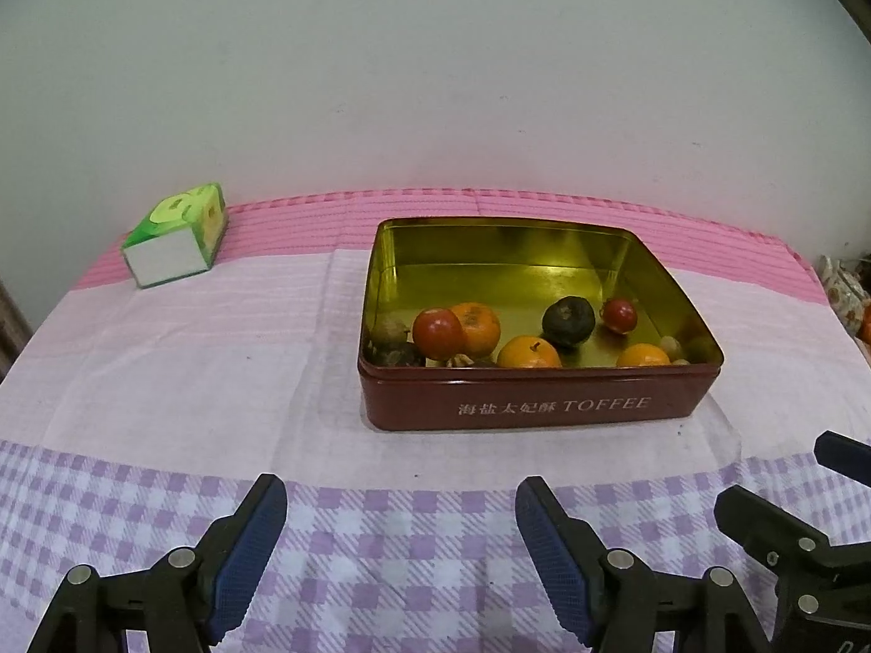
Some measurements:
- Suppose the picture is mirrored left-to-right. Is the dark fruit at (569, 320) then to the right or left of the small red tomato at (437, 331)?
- left
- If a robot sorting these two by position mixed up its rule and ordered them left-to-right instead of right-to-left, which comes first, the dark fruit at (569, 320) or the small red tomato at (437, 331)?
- the small red tomato
